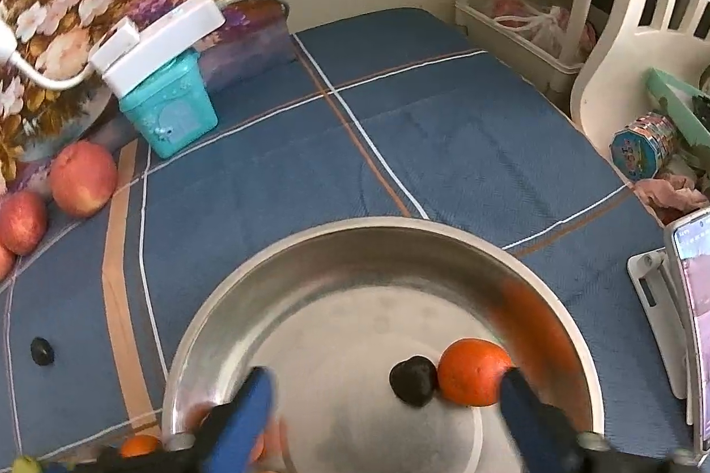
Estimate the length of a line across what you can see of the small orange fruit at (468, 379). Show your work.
Actual span ≈ 3.4 cm
Edges: (458, 404), (486, 340)
Span in the image = √((486 − 458)² + (404 − 340)²) = 70 px
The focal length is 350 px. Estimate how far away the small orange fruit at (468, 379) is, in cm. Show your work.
Depth = focal length × actual span / span in the image = 350 × 3.4 / 70 = 17.0 cm
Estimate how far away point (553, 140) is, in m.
0.263
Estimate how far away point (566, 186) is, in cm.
24.2
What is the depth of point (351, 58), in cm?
32.5
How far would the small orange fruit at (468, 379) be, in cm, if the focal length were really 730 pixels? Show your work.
Depth = focal length × actual span / span in the image = 730 × 3.4 / 70 = 35.5 cm
